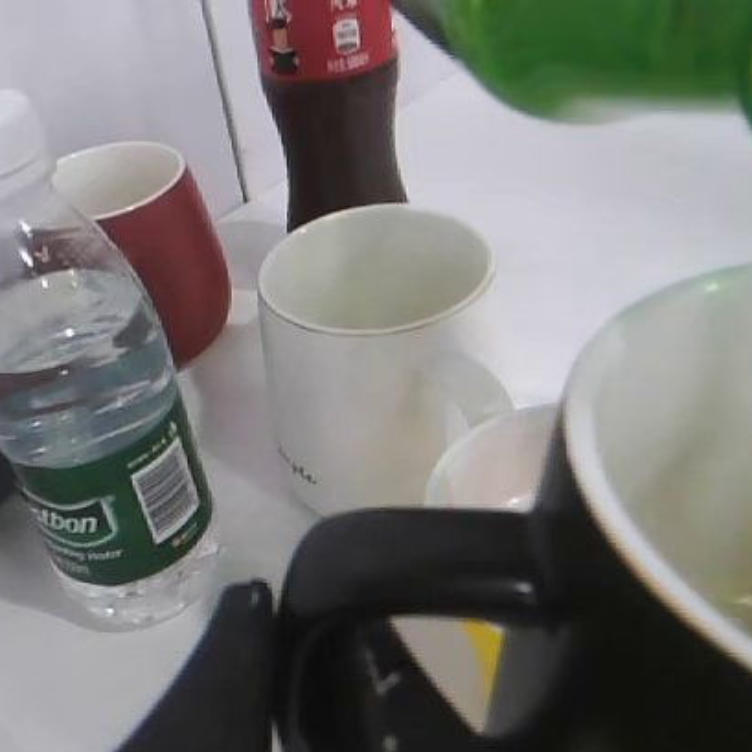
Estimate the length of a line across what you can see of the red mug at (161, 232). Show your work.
Real size ≈ 10.8 cm
Edges: (101, 145), (224, 324)
Size in pixels = √((224 - 101)² + (324 - 145)²) = 217 px
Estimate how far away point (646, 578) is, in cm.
8.3
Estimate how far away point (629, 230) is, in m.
0.461
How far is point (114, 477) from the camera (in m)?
0.268
